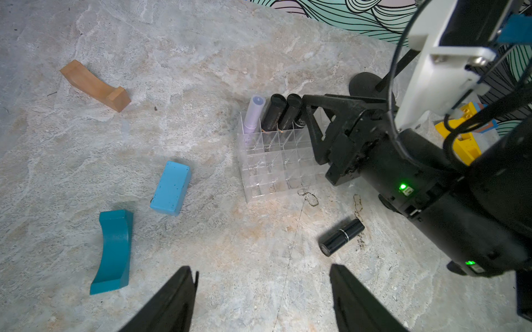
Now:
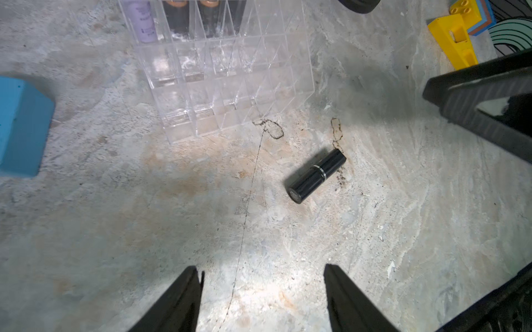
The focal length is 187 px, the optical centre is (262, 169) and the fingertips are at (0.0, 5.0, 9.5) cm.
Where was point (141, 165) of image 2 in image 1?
[229, 215]
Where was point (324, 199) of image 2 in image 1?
[347, 256]
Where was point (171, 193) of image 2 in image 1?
[245, 236]
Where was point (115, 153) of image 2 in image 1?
[217, 206]
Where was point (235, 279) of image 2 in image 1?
[279, 305]
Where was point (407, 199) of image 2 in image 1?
[419, 268]
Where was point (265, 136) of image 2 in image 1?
[305, 203]
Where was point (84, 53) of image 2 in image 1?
[207, 146]
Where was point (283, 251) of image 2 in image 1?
[315, 292]
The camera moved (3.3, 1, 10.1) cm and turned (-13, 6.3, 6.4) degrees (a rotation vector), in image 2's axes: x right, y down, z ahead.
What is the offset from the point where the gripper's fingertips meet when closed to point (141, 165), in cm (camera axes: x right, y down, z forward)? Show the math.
Same point in image 1: (229, 215)
Lens distortion: small
Without the rotation = (229, 215) rotated by (13, -6.3, -6.4) degrees = (212, 177)
Disparity in x = 212 - 141 = 71 px
Pixels from centre = 212 - 262 = -50 px
Depth = (focal length · move right - pixels from centre · move ahead) / disparity = (187 · 3.3 - (-50) · 10.1) / 71 = (617.1 - (-505)) / 71 = 1122.1 / 71 = 15.8 cm
Right of the camera = (x - centre x) · depth / focal length = (141 - 262) · 15.8 / 187 = -10.2 cm
Down from the camera = (y - centre y) · depth / focal length = (165 - 169) · 15.8 / 187 = -0.3 cm
From the fingertips = (right, down, depth) - fingertips = (-10.2, -0.3, 15.8) - (0.0, 5.0, 9.5) = (-10.2, -5.3, 6.3) cm
Between the fingers? no
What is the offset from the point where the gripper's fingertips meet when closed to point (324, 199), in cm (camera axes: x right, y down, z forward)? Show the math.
Same point in image 1: (347, 256)
Lens distortion: small
Without the rotation = (347, 256) rotated by (13, -6.3, -6.4) degrees = (324, 199)
Disparity in x = 324 - 324 = 0 px, too small to triangulate
Estimated depth ≈ 21.4 cm
Right of the camera ≈ 7.1 cm
Down from the camera ≈ 3.2 cm
From the fingertips = (right, down, depth) - fingertips = (7.1, 3.2, 21.4) - (0.0, 5.0, 9.5) = (7.1, -1.8, 11.9) cm
Between the fingers? no
